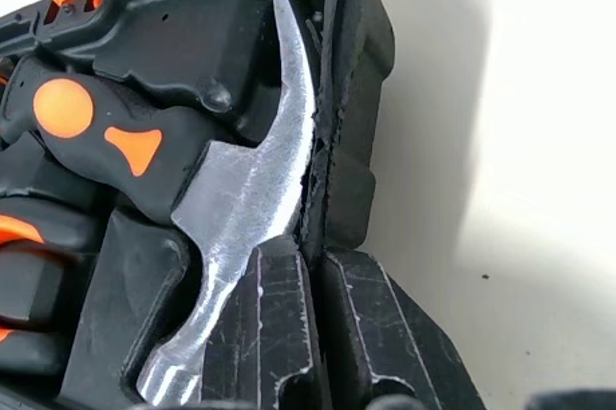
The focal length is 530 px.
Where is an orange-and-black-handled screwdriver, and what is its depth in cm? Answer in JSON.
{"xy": [131, 146], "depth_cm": 14.6}
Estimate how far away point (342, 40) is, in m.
0.108
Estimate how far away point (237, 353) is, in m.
0.068
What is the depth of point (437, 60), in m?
0.143
